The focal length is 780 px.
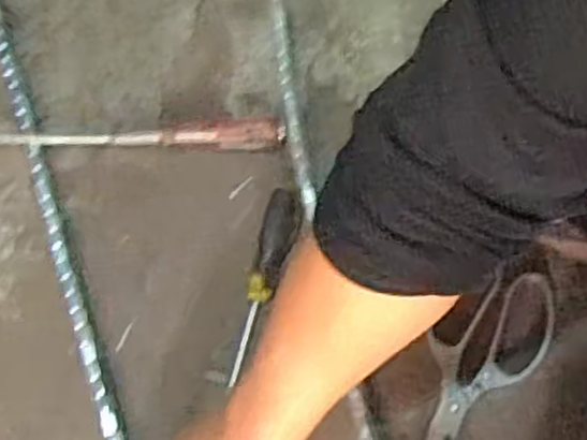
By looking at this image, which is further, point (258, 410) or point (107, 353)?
point (107, 353)

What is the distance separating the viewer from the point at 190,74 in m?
0.714

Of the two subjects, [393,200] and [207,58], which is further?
[207,58]

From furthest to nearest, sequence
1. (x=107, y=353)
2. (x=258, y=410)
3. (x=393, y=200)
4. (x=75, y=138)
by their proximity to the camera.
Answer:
(x=75, y=138) → (x=107, y=353) → (x=258, y=410) → (x=393, y=200)

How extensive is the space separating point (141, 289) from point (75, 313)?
54mm

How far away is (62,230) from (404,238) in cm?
40.8

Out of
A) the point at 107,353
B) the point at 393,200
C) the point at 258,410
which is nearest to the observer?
the point at 393,200

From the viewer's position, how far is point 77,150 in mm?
686

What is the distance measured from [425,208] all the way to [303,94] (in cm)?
39.1

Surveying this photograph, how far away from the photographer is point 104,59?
28.50 inches

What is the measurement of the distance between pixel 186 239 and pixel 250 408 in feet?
0.712

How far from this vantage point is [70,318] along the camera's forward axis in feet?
2.063

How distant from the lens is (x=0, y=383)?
0.624 metres

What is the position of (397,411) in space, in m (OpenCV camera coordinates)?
(0.081, 0.149, 0.601)

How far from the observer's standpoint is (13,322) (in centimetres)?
64.2

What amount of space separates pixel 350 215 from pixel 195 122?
369 mm

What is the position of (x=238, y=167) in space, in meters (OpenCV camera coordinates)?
(-0.046, -0.044, 0.664)

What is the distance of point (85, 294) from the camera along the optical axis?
639 millimetres

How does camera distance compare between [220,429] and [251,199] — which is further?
[251,199]

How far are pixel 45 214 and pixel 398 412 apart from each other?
0.335 m

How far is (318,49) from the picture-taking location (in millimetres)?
713

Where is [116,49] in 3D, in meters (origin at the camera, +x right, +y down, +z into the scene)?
(-0.164, -0.158, 0.728)

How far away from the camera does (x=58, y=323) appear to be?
63.1cm
